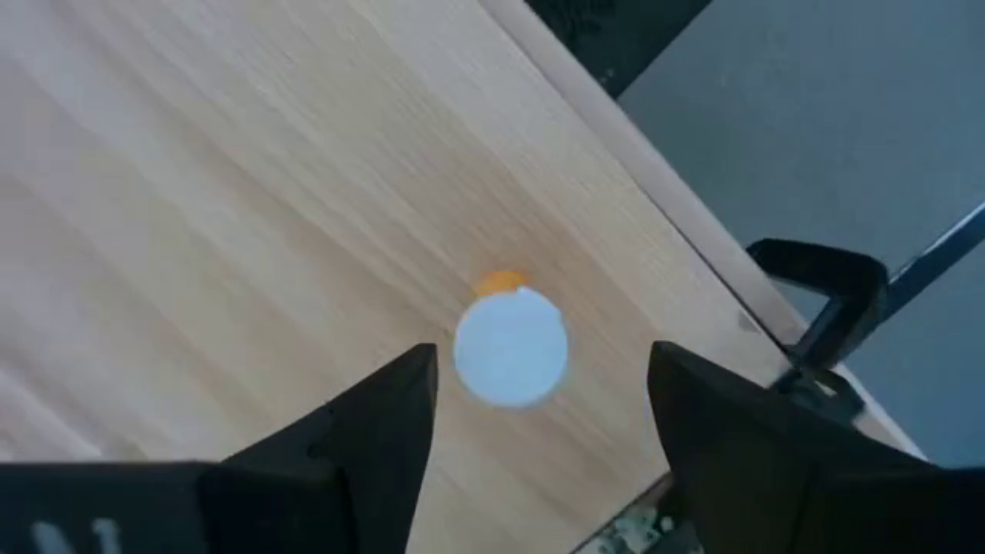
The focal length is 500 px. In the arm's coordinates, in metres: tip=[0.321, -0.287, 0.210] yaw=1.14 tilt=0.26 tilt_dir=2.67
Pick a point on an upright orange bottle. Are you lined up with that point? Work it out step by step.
Upright orange bottle: pixel (511, 342)
Spot straight below the gripper: (546, 361)
Offset right in the picture ≈ -0.007 m
Offset up in the picture ≈ 0.004 m
Picture right, in the arm's axes = (cos(yaw), sin(yaw)) = (cos(1.14), sin(1.14)) = (0.418, 0.909)
Picture up, in the arm's axes = (-sin(yaw), cos(yaw)) = (-0.909, 0.418)
Move = offset right × picture right + offset up × picture up = -0.007 × (0.418, 0.909) + 0.004 × (-0.909, 0.418) = (-0.007, -0.005) m
New position = tip + move = (0.321, -0.287) + (-0.007, -0.005) = (0.314, -0.292) m
Distance to move = √((-0.007)² + (-0.005)²) = 0.009 m
Lined up (within 0.02 m)? 0.009 < 0.02, so yes
